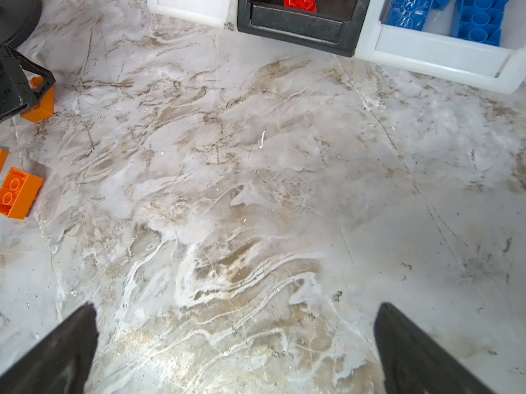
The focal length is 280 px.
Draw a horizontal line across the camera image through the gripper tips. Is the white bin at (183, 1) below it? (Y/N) N
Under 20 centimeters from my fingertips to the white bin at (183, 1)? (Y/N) N
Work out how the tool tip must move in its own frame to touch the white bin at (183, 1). 5.4 centimeters to the left, 9.2 centimeters up and 29.4 centimeters forward
